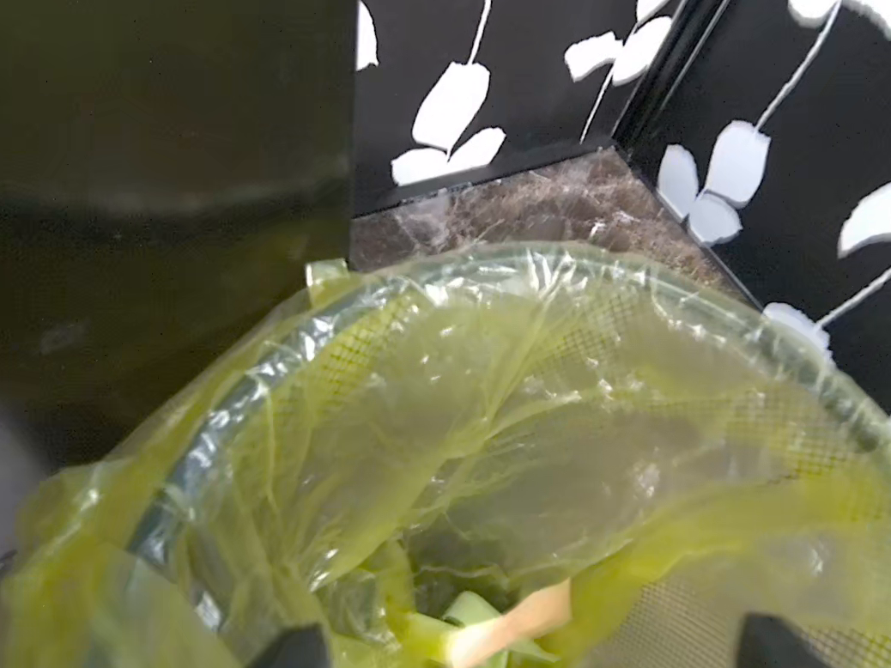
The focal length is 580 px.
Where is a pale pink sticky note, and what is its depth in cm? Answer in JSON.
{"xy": [542, 613], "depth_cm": 32.2}
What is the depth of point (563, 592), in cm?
31.5
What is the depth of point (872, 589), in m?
0.194
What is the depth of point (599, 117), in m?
0.720
